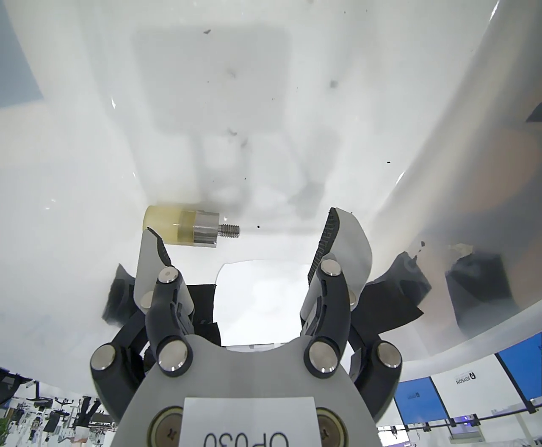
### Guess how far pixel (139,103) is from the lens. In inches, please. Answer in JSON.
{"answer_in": 3.6}

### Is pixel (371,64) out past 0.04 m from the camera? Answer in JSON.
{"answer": true}

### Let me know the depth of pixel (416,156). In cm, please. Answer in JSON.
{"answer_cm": 11.4}

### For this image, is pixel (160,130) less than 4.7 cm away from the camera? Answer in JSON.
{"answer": false}

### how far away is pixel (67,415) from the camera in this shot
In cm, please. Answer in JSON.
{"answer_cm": 288.7}

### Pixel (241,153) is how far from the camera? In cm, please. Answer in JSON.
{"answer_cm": 11.1}

